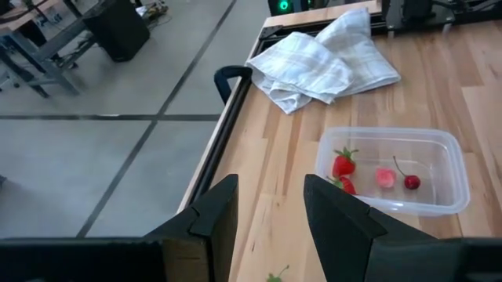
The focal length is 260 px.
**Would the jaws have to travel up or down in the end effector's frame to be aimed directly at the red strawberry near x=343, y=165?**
down

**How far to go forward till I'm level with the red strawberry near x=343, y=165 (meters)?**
0.248

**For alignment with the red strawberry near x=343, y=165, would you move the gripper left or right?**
right

